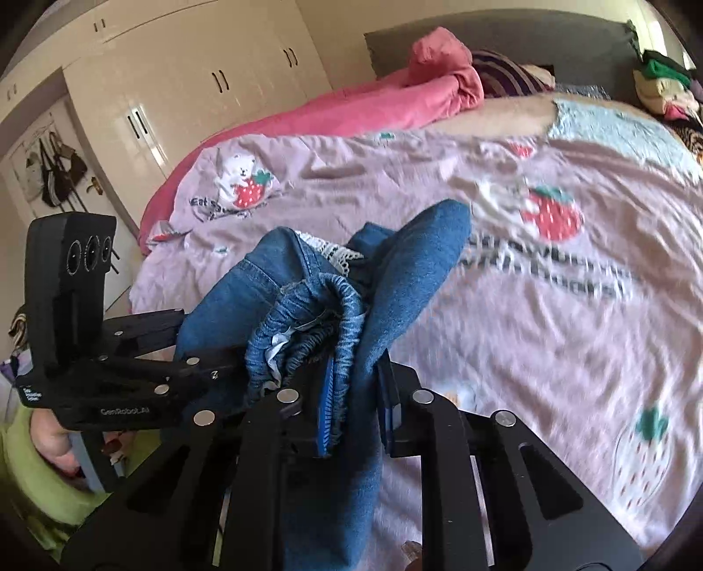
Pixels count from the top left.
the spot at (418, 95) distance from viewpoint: 0.696 m
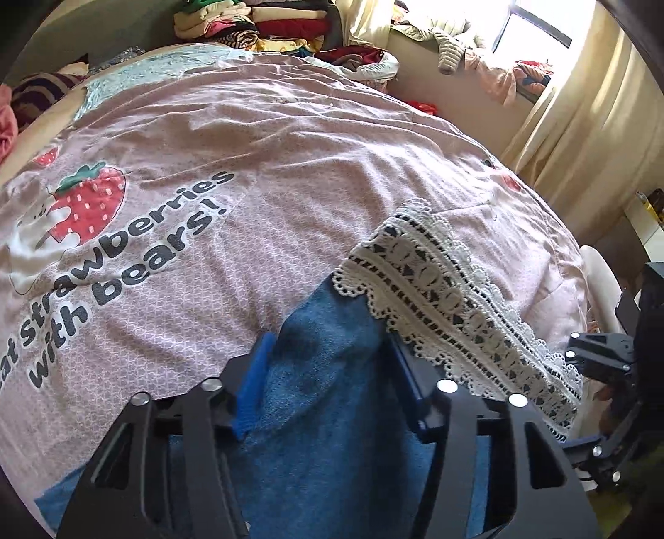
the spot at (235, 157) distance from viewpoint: 0.183 m
